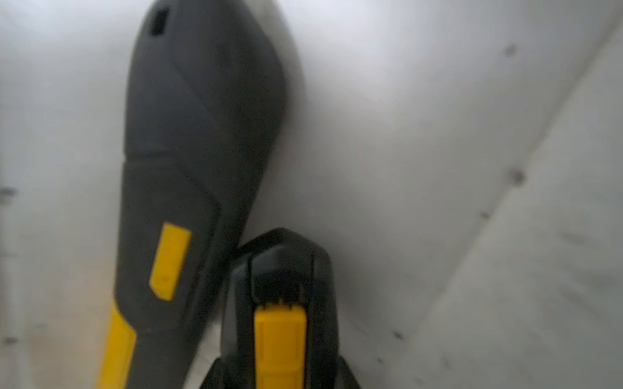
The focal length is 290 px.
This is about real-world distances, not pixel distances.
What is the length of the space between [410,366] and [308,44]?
101 millimetres

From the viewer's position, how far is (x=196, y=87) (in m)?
0.064

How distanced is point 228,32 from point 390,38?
0.122 ft

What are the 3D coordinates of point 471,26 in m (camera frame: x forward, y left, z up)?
(0.070, -0.035, 0.035)

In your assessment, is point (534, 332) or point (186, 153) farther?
point (534, 332)

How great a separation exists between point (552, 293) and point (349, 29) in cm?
8.7

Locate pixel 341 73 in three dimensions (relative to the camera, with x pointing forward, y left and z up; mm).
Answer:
(74, -7, 27)

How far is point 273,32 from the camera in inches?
2.84

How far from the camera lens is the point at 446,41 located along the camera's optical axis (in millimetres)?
71

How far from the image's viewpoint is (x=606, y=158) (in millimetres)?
76

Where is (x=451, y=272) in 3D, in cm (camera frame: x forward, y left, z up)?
(9.0, -4.1, -2.2)

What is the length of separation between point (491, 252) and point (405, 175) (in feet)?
0.107

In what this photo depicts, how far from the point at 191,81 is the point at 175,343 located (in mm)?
75

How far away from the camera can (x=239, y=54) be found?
6.6 centimetres

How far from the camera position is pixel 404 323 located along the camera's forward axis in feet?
0.320

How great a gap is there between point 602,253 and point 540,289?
0.053 feet

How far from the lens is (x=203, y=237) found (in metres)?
0.078

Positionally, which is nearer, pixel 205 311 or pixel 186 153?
pixel 186 153

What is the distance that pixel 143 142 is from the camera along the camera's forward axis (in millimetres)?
68

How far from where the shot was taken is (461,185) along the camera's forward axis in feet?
0.267
